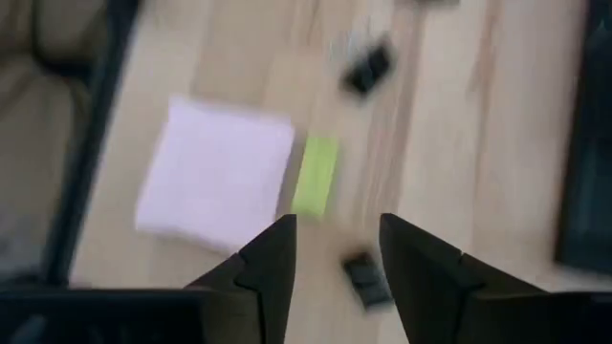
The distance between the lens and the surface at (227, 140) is 182 mm.
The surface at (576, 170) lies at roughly 187 mm from the camera.
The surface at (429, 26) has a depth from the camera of 201 mm.
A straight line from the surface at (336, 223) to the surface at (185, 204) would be 90 mm long.
